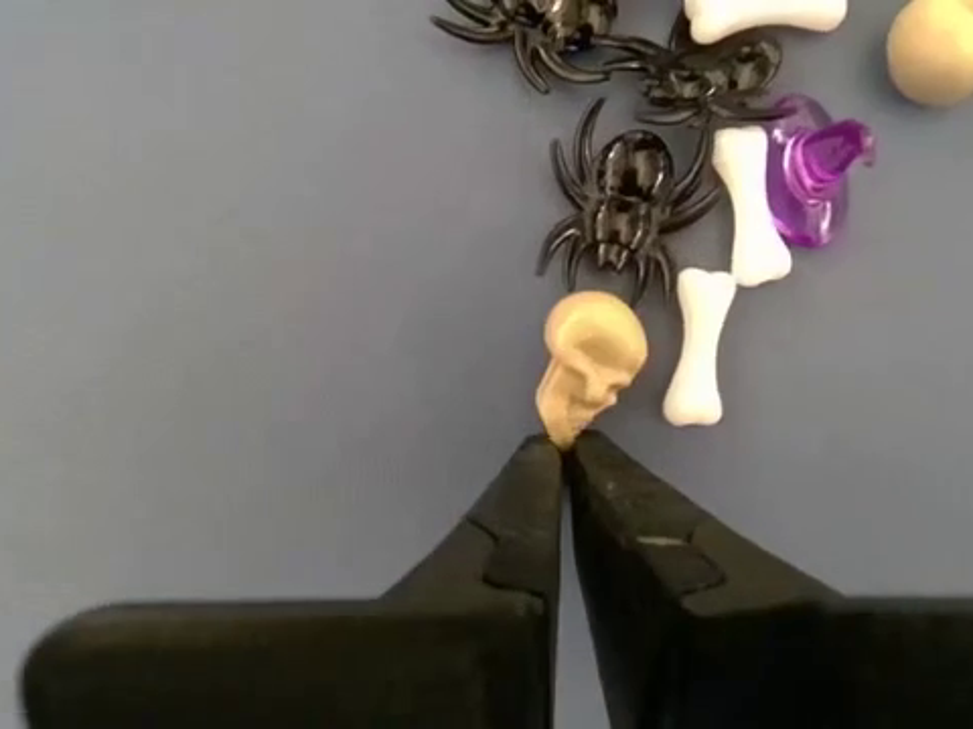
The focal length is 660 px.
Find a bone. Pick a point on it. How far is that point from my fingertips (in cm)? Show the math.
Where the fingertips would meet: at (561, 480), depth ≈ 10.9 cm
Bone: at (708, 286), depth ≈ 10.4 cm
Ahead = object depth - fingertip depth = 10.4 - 10.9 = -0.5 cm
Right of the fingertips ≈ 2.3 cm
Down from the fingertips ≈ -3.1 cm
Straight-line distance = sqrt(ahead^2 + right^2 + down^2) = sqrt((-0.5)^2 + 2.3^2 + (-3.1)^2) = 3.9 cm
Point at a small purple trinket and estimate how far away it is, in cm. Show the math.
Location: (819, 144)
Edge pixels: (778, 228), (830, 121)
Size in pixels = sqrt((830 - 778)^2 + (228 - 121)^2) = 119 px
Actual size ≈ 1.8 cm
Distance from the camera = focal length * actual size / size in pixels = 660 * 1.8 / 119 = 10.0 cm
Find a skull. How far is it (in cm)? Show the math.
Location: (594, 337)
Edge pixels: (538, 400), (630, 309)
Size in pixels = sqrt((630 - 538)^2 + (400 - 309)^2) = 129 px
Actual size ≈ 1.9 cm
Distance from the camera = focal length * actual size / size in pixels = 660 * 1.9 / 129 = 9.7 cm
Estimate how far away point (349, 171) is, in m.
0.110
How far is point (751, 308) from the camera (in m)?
0.107
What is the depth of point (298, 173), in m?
0.111
